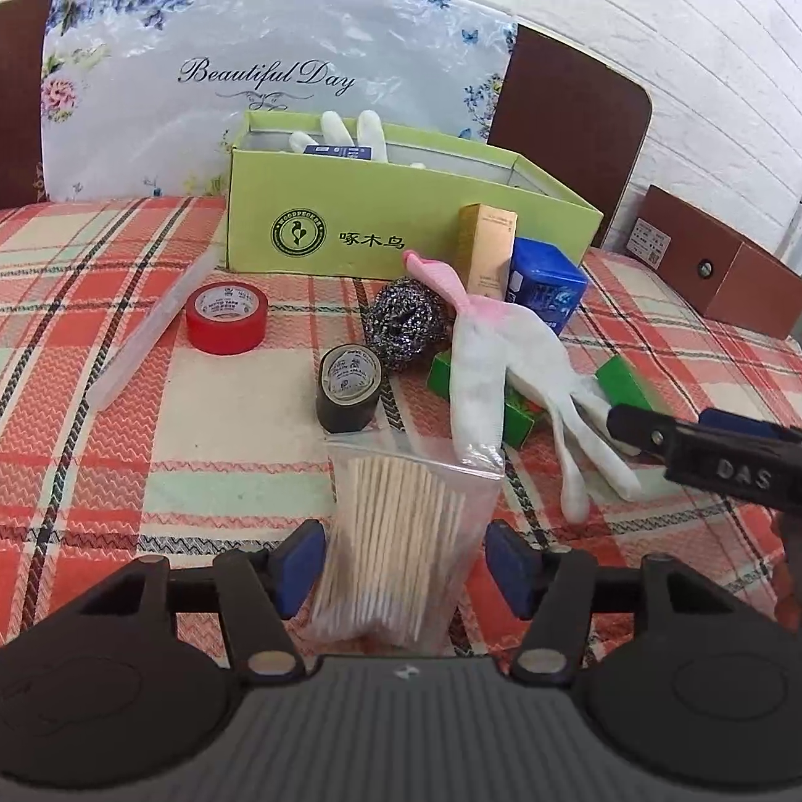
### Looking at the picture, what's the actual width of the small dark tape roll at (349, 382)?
About 2.8 centimeters, judging by the image.

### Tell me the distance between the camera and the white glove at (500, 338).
Roughly 22.5 centimeters.

